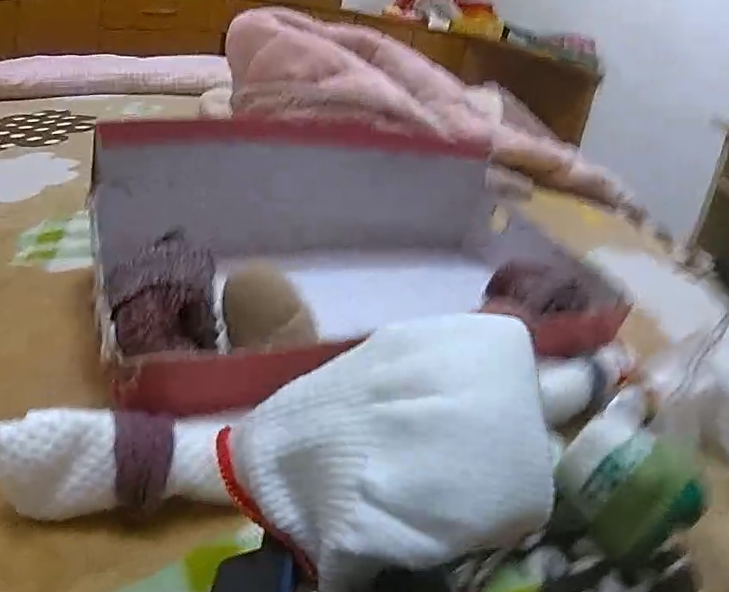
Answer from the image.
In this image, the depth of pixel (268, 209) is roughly 33.3cm.
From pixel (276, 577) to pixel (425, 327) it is 5.1cm.
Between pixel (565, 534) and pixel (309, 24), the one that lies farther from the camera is pixel (309, 24).
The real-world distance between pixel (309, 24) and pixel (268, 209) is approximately 42.2cm.
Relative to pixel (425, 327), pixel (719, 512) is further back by 12.1cm.
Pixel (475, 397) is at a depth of 8.2cm.
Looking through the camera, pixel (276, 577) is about 8.0cm away.
